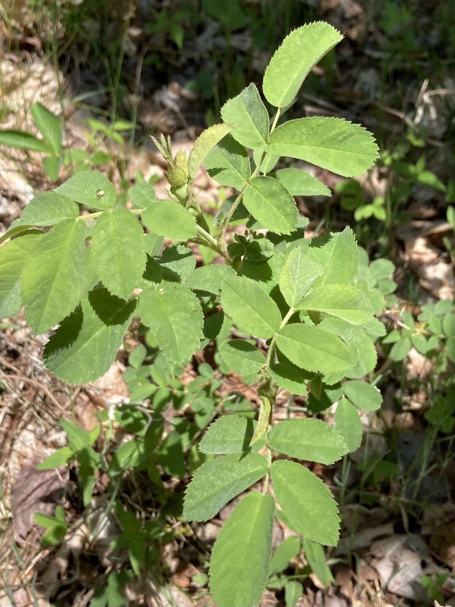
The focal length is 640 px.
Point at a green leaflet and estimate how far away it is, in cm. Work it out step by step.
Position in the image: (54, 275)
Opposite edges: (37, 334), (72, 219)
Span in pixels = sqrt((72 - 37)**2 + (334 - 219)**2) = 120 px
Physical span ~ 3.6 cm
Depth = focal length * physical span / span in pixels = 640 * 3.6 / 120 = 19.2 cm
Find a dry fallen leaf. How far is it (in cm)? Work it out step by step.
Position in the image: (34, 495)
Opposite edges: (14, 538), (61, 466)
Span in pixels = sqrt((61 - 14)**2 + (538 - 466)**2) = 86 px
Physical span ~ 4.8 cm
Depth = focal length * physical span / span in pixels = 640 * 4.8 / 86 = 35.7 cm
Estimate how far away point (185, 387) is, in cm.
35.3
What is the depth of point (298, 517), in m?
0.195
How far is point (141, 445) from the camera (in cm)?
33.4
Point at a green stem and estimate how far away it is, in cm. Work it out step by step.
Position in the image: (252, 175)
Opposite edges: (222, 231), (280, 107)
Span in pixels = sqrt((280 - 222)**2 + (231 - 107)**2) = 137 px
Physical span ~ 4.5 cm
Depth = focal length * physical span / span in pixels = 640 * 4.5 / 137 = 21.0 cm
